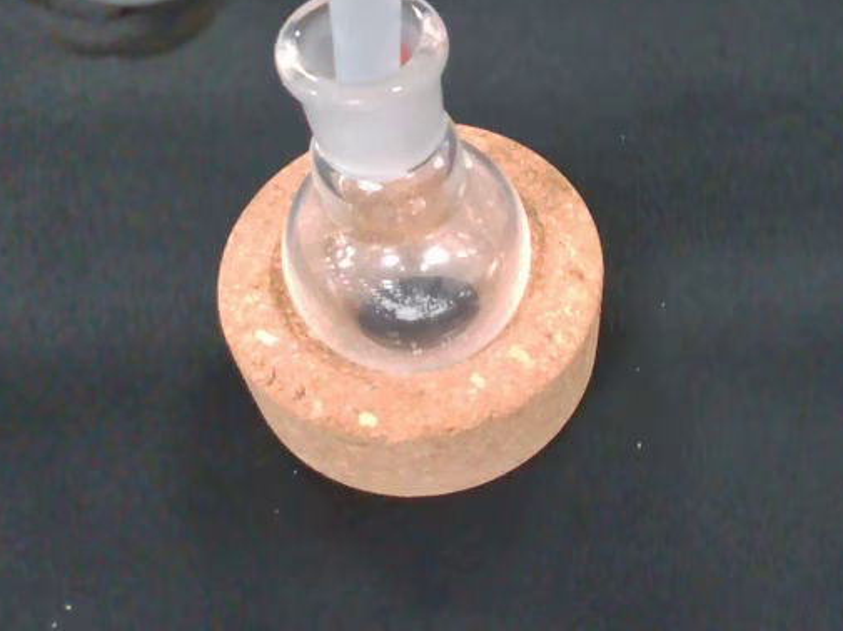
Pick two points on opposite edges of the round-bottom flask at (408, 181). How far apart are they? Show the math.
Real span ≈ 4.1 cm
Edge pixels: (303, 185), (507, 179)
Span in the image = sqrt((507 - 303)^2 + (185 - 179)^2) = 204 px
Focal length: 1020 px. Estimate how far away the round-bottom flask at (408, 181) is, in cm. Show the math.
Depth = focal length * real span / span in the image = 1020 * 4.1 / 204 = 20.5 cm
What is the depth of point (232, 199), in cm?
26.3
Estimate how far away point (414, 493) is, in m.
0.212
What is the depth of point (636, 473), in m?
0.218
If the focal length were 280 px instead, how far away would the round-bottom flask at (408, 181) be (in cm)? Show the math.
Depth = focal length * real span / span in the image = 280 * 4.1 / 204 = 5.6 cm
